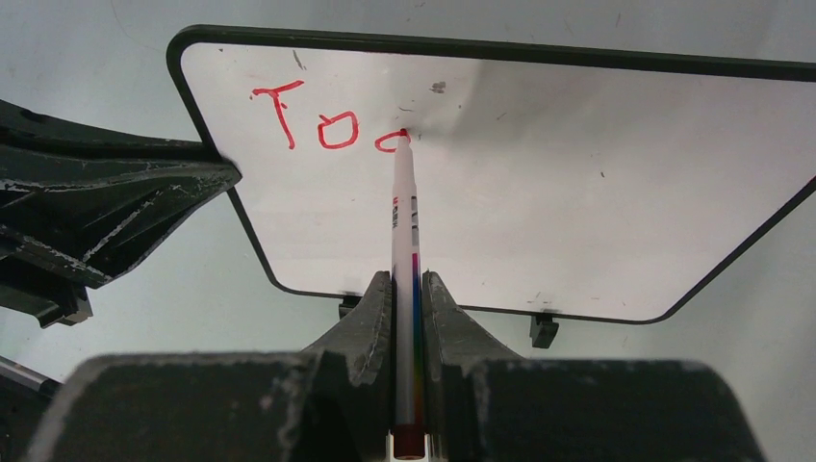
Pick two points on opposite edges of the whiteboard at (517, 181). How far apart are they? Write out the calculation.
Actual size: about 28.9 cm
Edge pixels: (220, 152), (783, 207)
Apparent size = sqrt((783 - 220)^2 + (207 - 152)^2) = 566 px
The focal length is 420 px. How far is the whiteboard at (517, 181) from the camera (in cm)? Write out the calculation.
Depth = focal length * actual size / apparent size = 420 * 28.9 / 566 = 21.4 cm
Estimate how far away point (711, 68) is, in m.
0.15
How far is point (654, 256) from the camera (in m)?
0.25
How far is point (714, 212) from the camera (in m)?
0.21
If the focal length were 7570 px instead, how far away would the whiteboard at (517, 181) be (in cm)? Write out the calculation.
Depth = focal length * actual size / apparent size = 7570 * 28.9 / 566 = 386.5 cm
